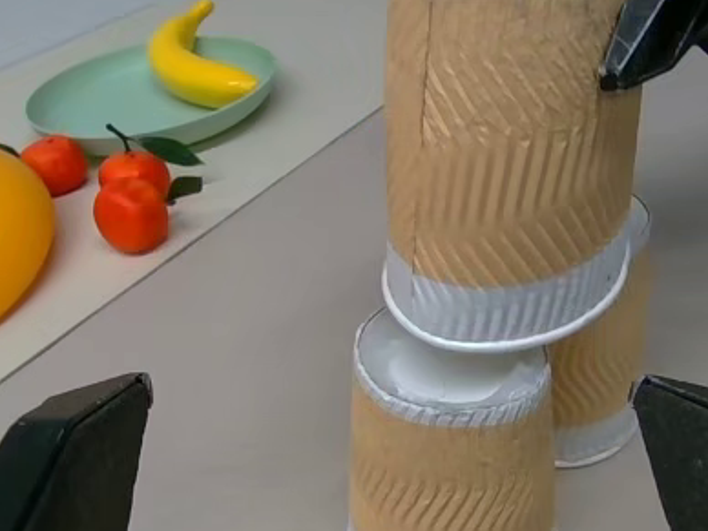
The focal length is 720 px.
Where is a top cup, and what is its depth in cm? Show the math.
Location: (508, 177)
Edge pixels: (387, 126), (635, 136)
Apparent size = sqrt((635 - 387)^2 + (136 - 126)^2) = 248 px
Physical size ≈ 5.5 cm
Depth = focal length * physical size / apparent size = 720 * 5.5 / 248 = 16.0 cm
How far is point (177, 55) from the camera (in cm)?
54.7
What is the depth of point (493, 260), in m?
0.160
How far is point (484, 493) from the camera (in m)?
0.190
